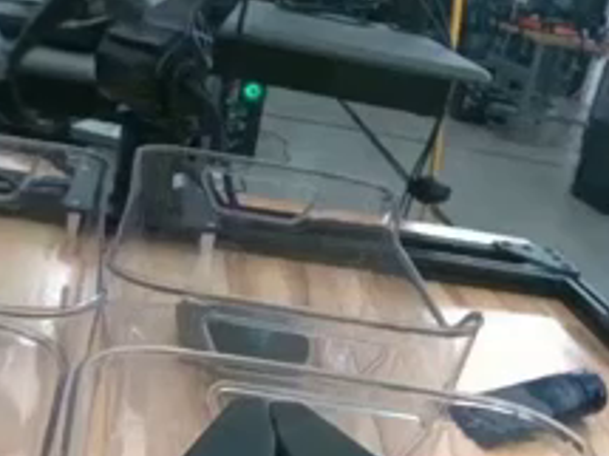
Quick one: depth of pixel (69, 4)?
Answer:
62.4 centimeters
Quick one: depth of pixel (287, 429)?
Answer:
9.4 centimeters
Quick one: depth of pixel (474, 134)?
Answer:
592.4 centimeters
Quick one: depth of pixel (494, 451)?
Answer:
52.1 centimeters
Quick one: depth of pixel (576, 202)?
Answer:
531.9 centimeters
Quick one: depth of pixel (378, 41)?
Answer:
125.4 centimeters
